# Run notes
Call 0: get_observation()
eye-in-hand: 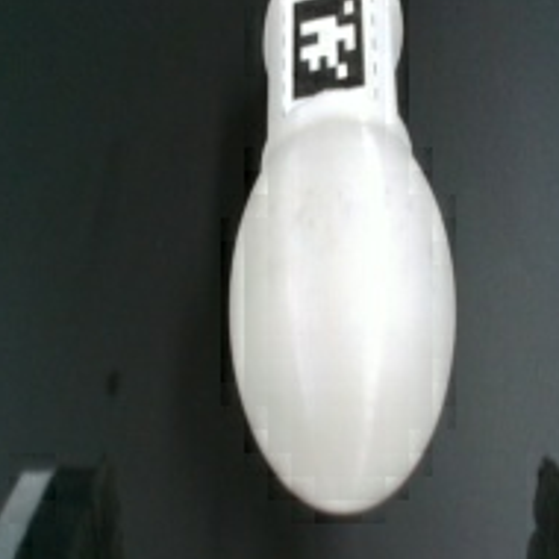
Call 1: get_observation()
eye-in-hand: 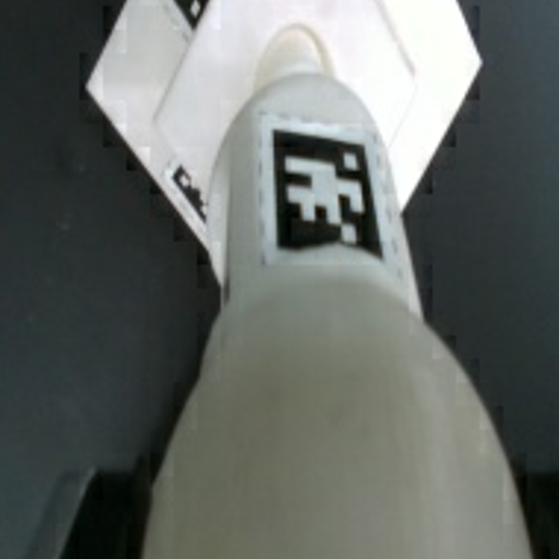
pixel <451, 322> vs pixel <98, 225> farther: Pixel <451, 322>.
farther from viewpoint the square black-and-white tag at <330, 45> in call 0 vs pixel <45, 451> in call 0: Pixel <45, 451> in call 0.
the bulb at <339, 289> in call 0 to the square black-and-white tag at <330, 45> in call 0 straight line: 4 cm.
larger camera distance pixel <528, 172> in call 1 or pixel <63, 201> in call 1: Pixel <528, 172> in call 1.
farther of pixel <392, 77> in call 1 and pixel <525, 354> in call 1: Pixel <525, 354> in call 1.
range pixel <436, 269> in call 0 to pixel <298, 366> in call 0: 4 cm.
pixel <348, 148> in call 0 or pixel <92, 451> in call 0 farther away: Pixel <92, 451> in call 0.
